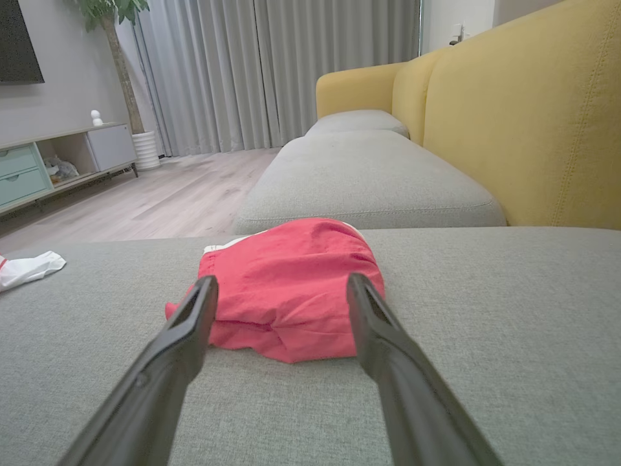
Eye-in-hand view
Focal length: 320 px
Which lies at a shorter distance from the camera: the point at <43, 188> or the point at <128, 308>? the point at <128, 308>
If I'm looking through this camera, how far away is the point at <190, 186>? 2.39 meters
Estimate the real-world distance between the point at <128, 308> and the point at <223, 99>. 3.75 meters
